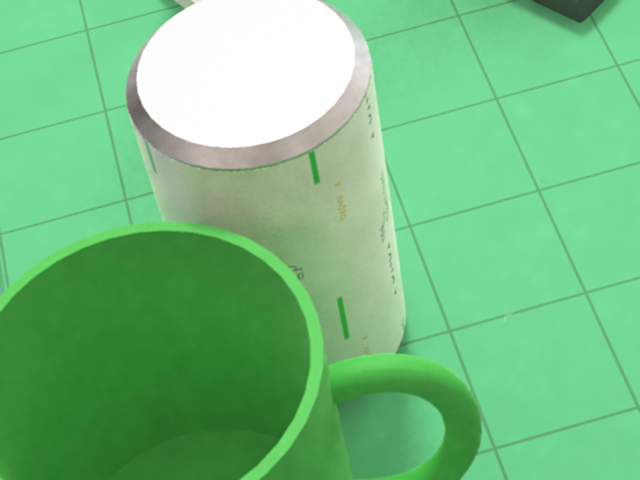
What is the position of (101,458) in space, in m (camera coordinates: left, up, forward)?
(0.065, -0.065, 0.468)

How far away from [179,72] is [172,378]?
9.7cm

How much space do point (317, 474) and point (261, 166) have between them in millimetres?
78

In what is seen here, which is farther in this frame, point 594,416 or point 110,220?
point 110,220

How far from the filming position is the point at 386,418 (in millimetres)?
483

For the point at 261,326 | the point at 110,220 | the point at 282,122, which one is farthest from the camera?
the point at 110,220

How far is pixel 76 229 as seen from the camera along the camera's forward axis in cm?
54.7

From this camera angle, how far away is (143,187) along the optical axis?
55.5 centimetres

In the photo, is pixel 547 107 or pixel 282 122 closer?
pixel 282 122

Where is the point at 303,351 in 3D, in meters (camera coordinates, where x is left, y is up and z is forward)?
(0.004, -0.029, 0.413)

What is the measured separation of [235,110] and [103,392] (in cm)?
9.9

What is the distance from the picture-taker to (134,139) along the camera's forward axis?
22.44 inches

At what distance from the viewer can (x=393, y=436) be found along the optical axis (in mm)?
479

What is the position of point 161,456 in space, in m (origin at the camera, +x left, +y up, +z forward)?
(0.049, -0.066, 0.480)

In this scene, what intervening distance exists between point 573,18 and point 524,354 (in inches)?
5.80

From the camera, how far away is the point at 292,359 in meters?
0.428

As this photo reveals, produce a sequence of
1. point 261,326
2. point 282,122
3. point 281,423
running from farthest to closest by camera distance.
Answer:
point 281,423 → point 261,326 → point 282,122

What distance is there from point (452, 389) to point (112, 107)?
23.3 cm

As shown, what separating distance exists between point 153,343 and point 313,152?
83mm

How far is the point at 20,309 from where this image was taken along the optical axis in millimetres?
404

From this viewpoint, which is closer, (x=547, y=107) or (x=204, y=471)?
(x=204, y=471)

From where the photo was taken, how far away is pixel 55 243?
1.784 ft

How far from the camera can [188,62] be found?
41.6 cm
